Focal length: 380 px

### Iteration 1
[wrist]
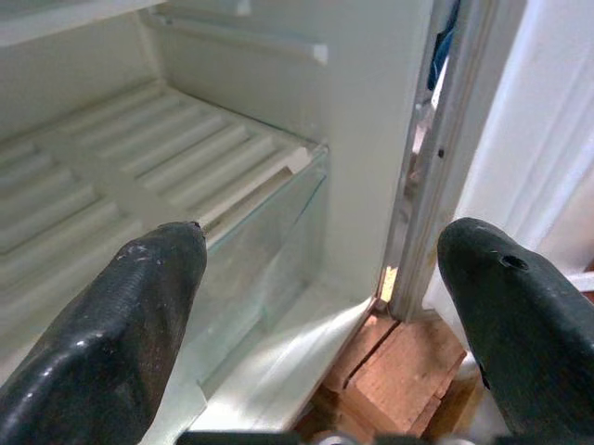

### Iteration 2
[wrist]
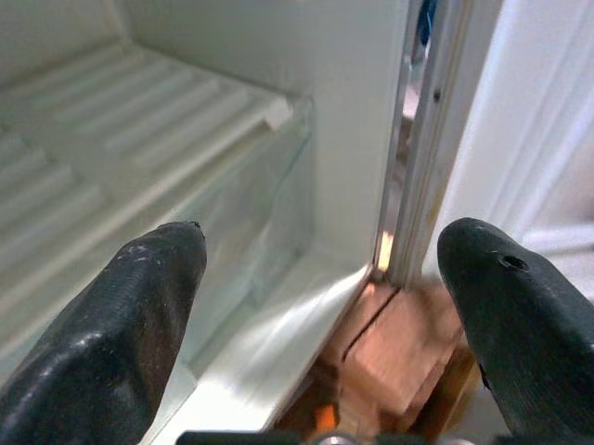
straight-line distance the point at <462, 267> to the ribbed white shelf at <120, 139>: 0.252 metres.
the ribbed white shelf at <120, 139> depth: 0.268 metres.
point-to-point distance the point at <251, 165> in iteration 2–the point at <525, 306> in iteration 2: 0.263 metres.
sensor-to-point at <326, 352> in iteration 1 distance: 0.454 metres.
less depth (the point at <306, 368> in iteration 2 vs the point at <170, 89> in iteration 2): The point at <170, 89> in iteration 2.
